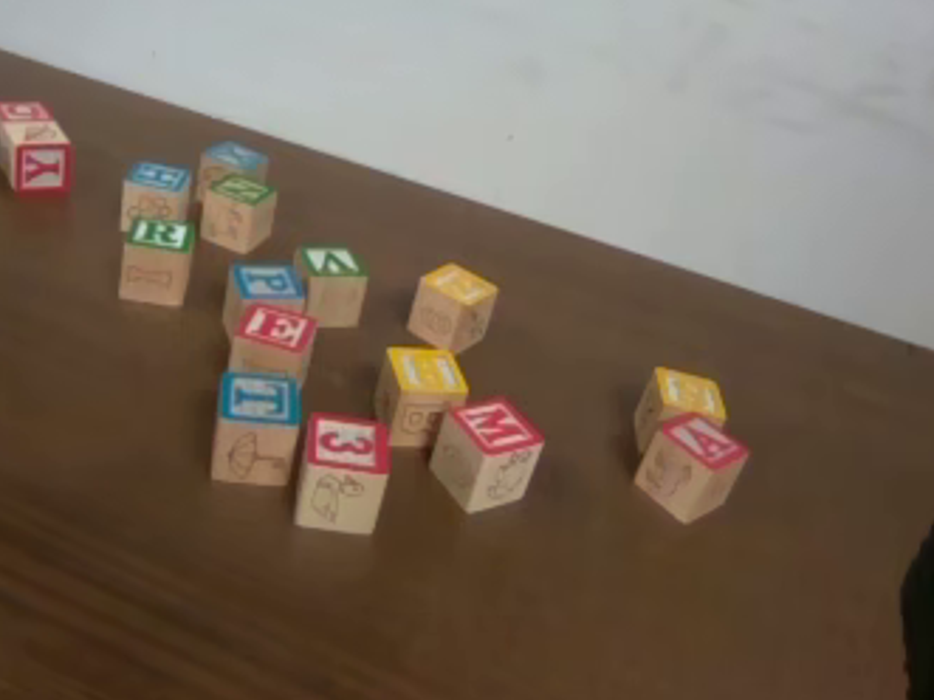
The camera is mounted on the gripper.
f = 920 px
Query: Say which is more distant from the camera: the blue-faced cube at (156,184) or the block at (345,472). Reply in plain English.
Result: The blue-faced cube is the more distant one.
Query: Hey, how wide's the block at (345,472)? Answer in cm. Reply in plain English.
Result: Around 2.9 cm, I'd say.
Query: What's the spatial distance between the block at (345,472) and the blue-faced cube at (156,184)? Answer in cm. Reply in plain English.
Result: Approximately 22.4 cm.
